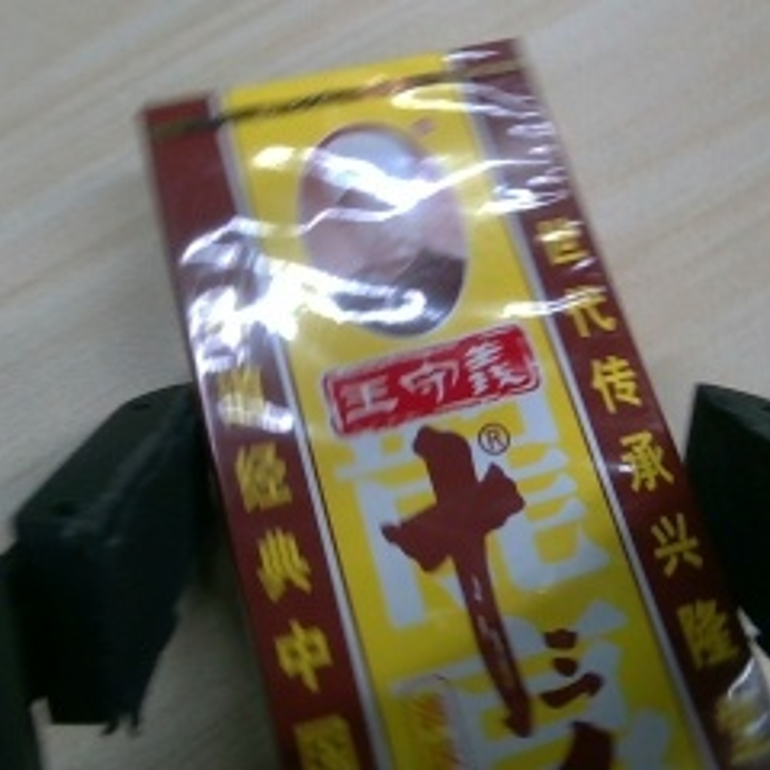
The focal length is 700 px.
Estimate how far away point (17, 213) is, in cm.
12.1
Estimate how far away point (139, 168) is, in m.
0.125
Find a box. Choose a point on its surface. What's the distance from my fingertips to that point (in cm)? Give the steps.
Where the fingertips would meet: at (444, 431), depth ≈ 11.4 cm
Box: at (492, 611), depth ≈ 8.4 cm
Ahead = object depth - fingertip depth = 8.4 - 11.4 = -3.0 cm
Right of the fingertips ≈ 0.3 cm
Down from the fingertips ≈ 2.0 cm
Total distance = √(ahead² + right² + down²) = √((-3.0)² + 0.3² + 2.0²) = 3.6 cm
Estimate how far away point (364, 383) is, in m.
0.091
